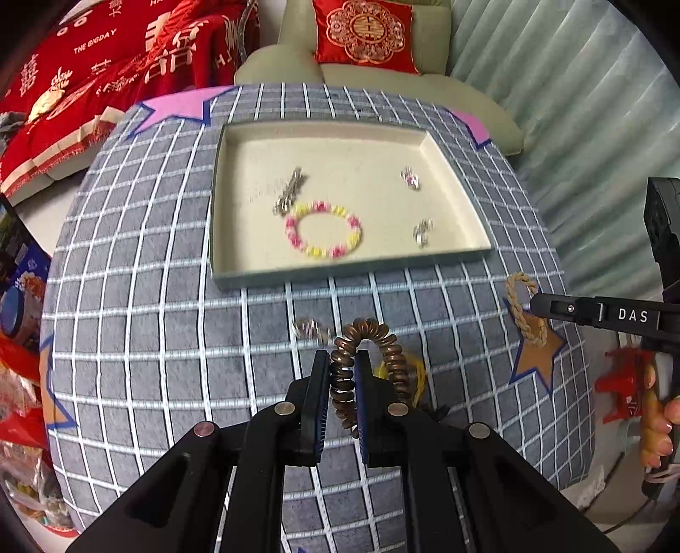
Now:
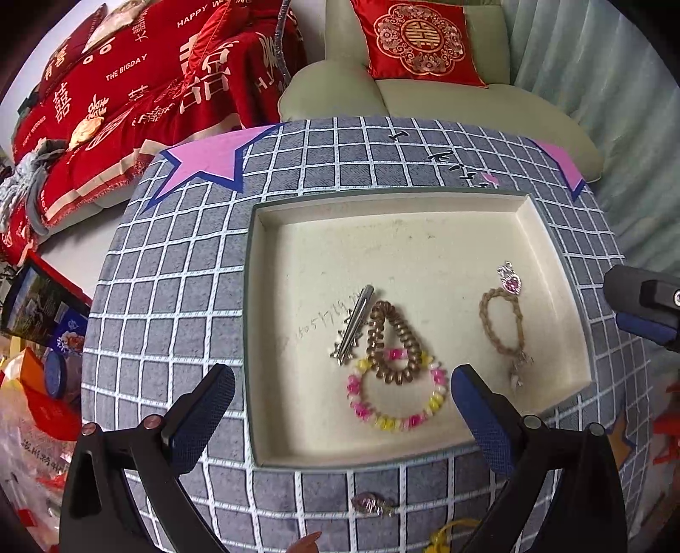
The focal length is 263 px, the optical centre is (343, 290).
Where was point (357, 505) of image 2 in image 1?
[297, 329]
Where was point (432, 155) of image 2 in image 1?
[355, 109]
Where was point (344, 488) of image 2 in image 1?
[285, 315]
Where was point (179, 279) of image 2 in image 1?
[155, 179]
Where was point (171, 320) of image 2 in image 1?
[145, 206]
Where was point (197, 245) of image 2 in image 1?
[172, 157]
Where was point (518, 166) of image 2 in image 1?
[427, 122]
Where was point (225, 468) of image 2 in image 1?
[179, 312]
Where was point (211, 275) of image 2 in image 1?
[182, 175]
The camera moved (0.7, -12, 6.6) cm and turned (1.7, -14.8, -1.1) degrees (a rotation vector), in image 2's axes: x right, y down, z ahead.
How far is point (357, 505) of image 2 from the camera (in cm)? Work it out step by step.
Same point in image 1: (297, 329)
Lens distortion: too large to triangulate
Depth by eye: about 14.9 cm
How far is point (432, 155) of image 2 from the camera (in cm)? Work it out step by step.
Same point in image 1: (355, 109)
Lens distortion: too large to triangulate
Depth by eye: about 28.6 cm
